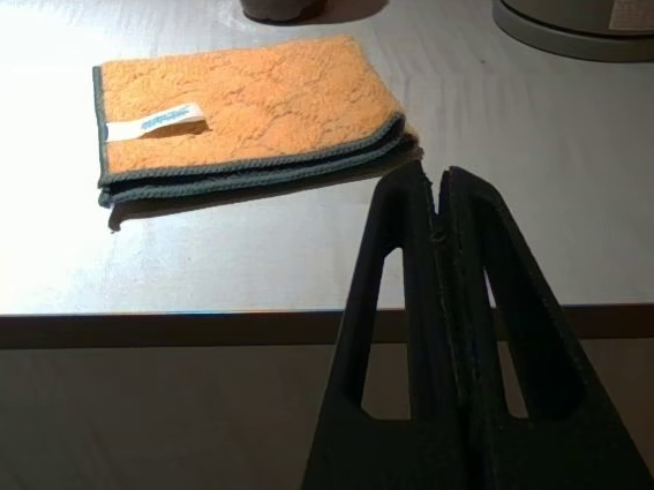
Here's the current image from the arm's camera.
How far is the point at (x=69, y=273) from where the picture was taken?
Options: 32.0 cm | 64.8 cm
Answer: 32.0 cm
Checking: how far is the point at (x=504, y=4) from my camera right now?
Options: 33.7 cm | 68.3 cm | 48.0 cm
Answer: 48.0 cm
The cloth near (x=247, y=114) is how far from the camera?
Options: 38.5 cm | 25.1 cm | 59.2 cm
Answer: 38.5 cm
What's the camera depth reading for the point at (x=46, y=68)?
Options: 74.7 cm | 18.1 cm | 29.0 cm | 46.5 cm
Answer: 46.5 cm
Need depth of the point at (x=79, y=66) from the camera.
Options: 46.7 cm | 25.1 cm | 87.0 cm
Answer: 46.7 cm
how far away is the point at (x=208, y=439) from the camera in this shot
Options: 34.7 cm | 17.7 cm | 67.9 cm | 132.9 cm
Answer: 34.7 cm
